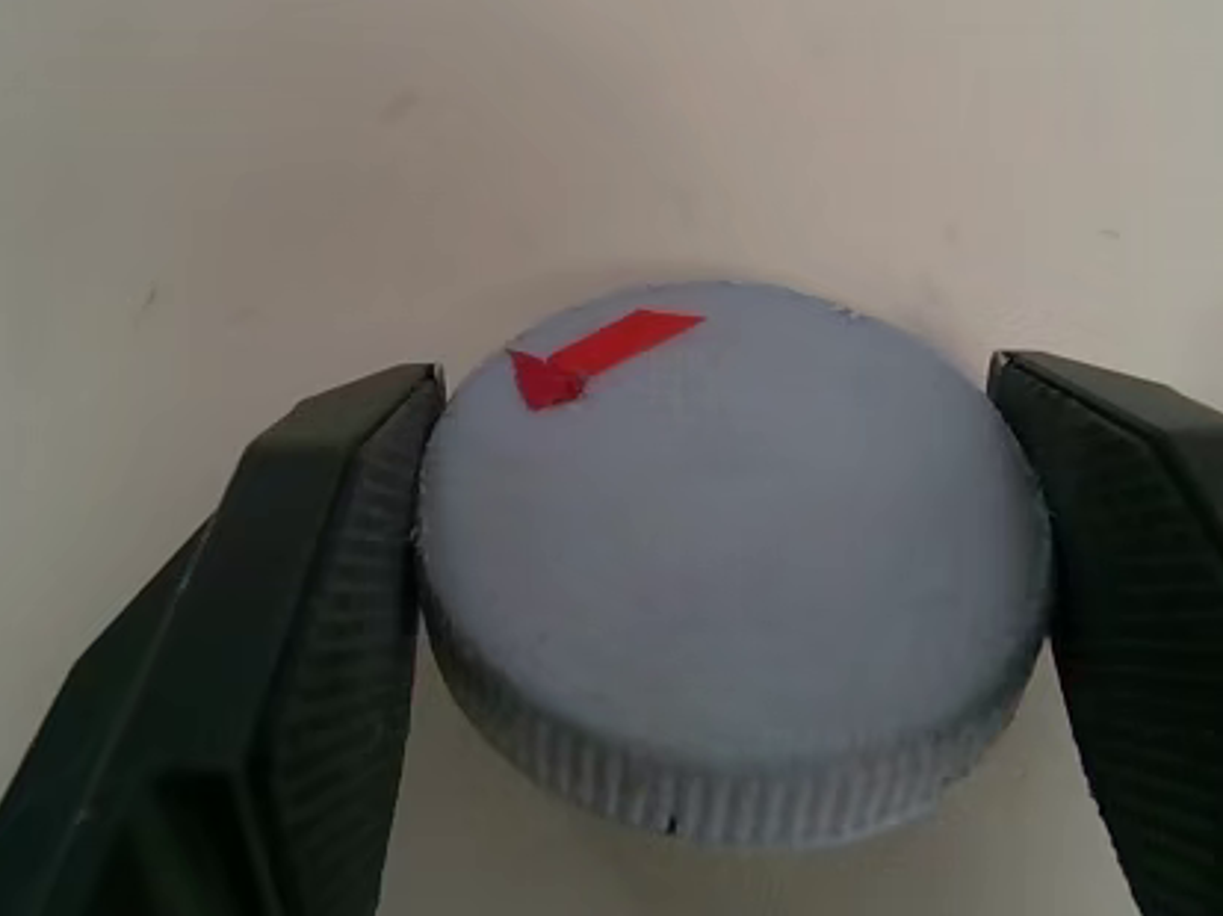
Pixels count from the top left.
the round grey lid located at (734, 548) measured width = 4.5 centimeters.
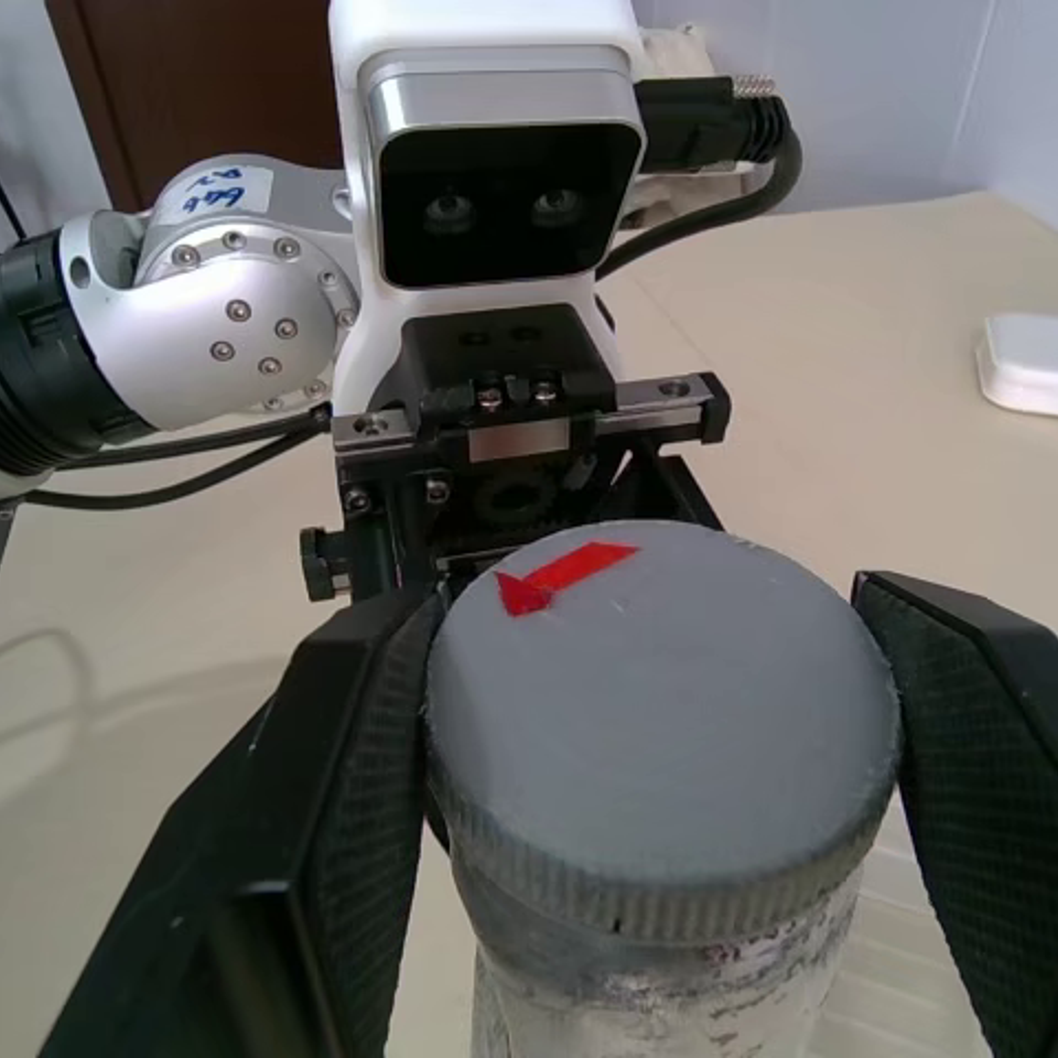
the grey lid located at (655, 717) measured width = 4.6 centimeters.
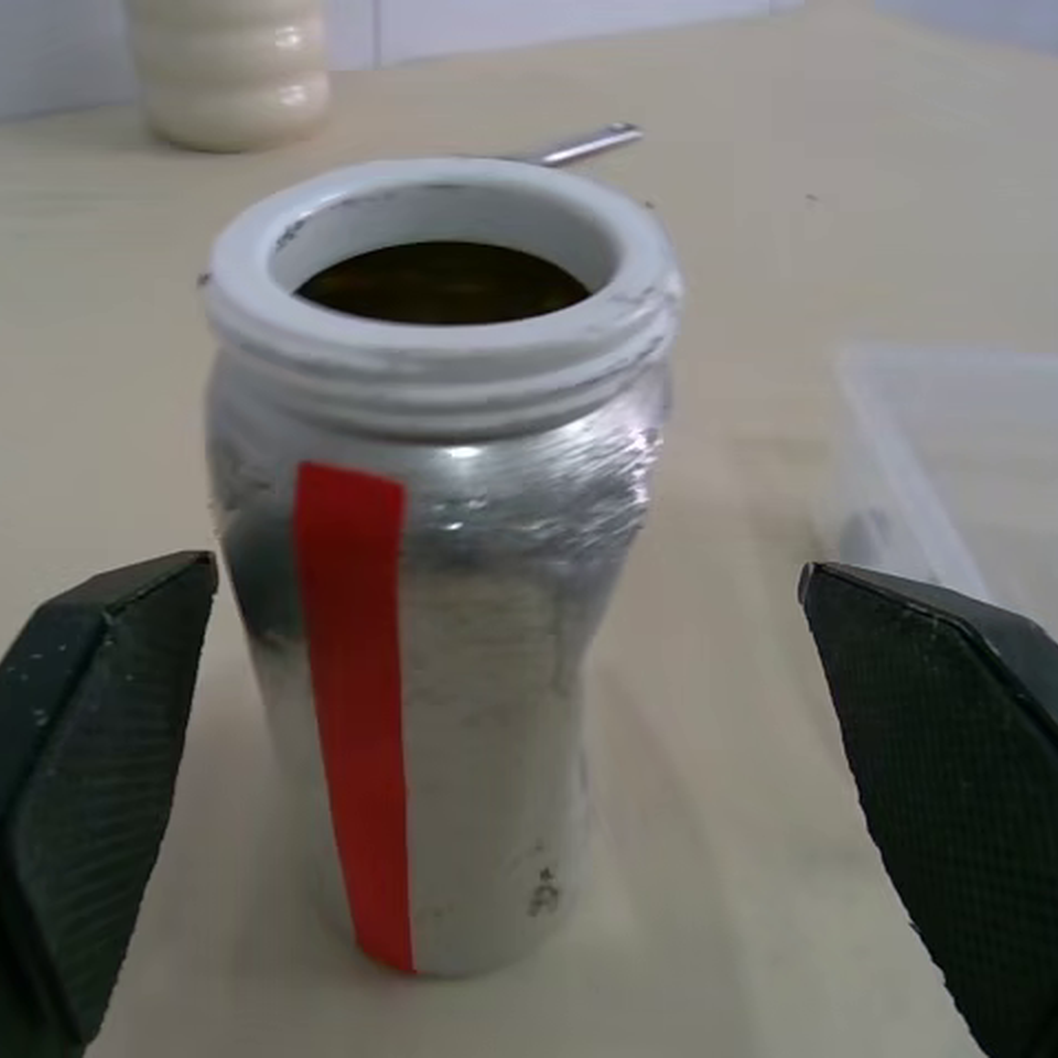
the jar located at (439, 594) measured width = 4.1 centimeters.
